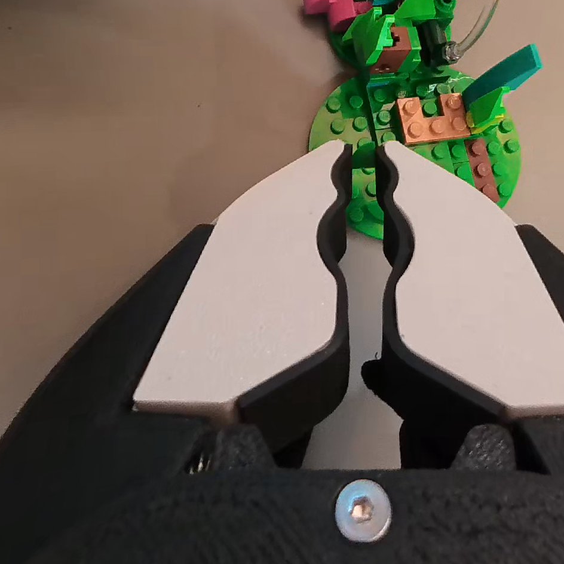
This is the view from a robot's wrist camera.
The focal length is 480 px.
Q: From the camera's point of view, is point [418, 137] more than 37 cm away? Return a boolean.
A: False
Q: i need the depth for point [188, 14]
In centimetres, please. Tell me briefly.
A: The z-distance from the camera to point [188, 14] is 16.3 cm.
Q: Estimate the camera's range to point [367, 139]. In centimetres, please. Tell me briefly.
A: The z-distance from the camera to point [367, 139] is 15.9 cm.
